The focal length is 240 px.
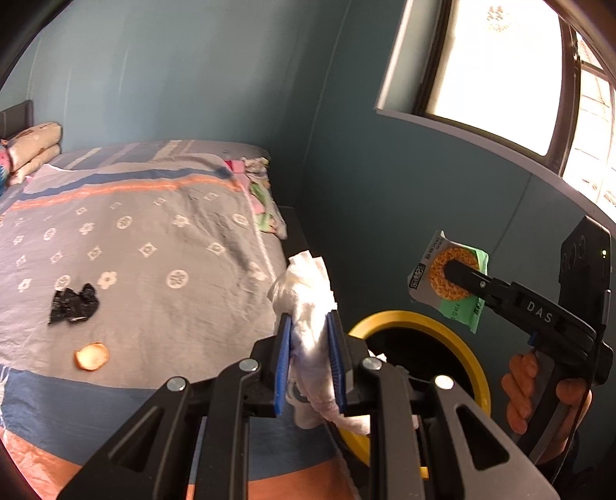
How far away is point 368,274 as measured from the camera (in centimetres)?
82.6

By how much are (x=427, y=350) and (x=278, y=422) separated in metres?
0.28

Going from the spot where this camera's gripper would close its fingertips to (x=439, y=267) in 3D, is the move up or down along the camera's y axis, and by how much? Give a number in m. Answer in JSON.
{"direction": "up", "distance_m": 0.030}

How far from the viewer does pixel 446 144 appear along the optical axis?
1.547 ft

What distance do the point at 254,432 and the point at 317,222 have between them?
1.21 m

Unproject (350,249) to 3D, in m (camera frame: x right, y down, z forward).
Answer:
(0.173, -0.048, 0.971)

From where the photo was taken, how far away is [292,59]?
1.14m

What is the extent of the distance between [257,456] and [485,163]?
644mm

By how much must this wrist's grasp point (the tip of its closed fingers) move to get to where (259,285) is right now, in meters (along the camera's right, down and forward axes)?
(-0.089, 0.010, 0.292)

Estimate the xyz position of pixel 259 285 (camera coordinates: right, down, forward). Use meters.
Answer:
(-0.089, 0.043, 0.424)

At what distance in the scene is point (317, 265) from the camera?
0.14m

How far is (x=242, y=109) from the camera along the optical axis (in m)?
1.30

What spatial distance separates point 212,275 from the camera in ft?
1.40

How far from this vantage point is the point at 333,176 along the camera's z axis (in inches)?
45.34

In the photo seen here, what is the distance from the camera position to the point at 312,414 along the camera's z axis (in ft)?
0.88

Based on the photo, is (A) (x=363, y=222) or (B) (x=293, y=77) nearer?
(A) (x=363, y=222)

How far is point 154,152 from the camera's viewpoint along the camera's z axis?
1.04 m

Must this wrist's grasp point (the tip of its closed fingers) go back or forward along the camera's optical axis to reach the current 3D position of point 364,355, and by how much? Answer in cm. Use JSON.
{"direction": "back", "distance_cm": 4.5}

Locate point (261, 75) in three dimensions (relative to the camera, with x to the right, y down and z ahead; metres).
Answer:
(-0.303, -1.219, 1.173)

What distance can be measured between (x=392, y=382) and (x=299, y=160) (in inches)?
68.90

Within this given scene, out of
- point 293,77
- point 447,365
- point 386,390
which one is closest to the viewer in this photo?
point 386,390

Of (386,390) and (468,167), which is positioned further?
(468,167)

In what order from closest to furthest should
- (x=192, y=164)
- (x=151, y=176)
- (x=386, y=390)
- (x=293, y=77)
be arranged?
1. (x=386, y=390)
2. (x=151, y=176)
3. (x=192, y=164)
4. (x=293, y=77)

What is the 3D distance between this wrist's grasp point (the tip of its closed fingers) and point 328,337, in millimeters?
24

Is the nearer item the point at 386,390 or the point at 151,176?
the point at 386,390

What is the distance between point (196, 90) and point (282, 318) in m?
1.70

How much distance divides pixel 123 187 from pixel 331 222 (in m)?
0.93
